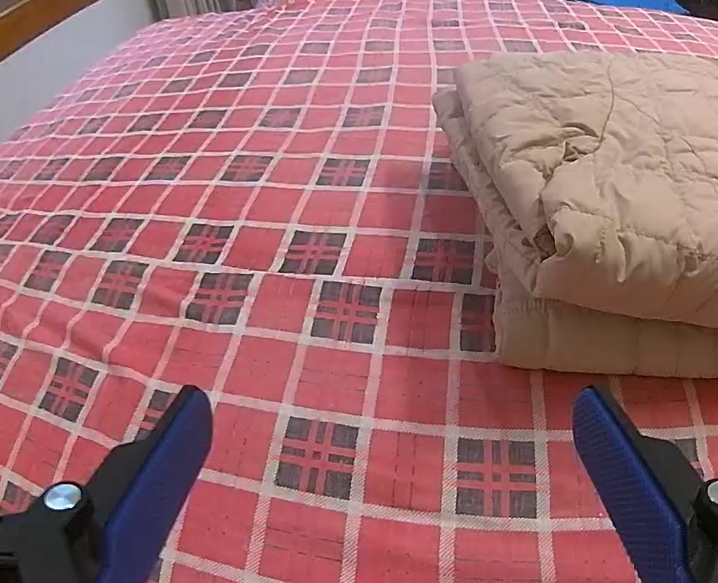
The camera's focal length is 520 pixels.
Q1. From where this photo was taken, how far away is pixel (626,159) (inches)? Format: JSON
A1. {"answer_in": 8.3}

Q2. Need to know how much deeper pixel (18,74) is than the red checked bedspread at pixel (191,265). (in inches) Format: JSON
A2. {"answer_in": 29.5}

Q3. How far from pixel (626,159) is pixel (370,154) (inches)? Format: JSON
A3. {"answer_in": 8.3}

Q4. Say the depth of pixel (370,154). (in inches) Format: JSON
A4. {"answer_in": 15.0}

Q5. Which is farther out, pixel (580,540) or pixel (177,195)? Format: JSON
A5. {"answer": "pixel (177,195)"}

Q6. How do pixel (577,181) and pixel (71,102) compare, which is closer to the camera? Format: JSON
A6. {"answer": "pixel (577,181)"}

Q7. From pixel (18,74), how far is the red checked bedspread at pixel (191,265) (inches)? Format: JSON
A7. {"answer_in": 48.7}

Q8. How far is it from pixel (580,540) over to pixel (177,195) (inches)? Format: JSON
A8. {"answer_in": 14.0}

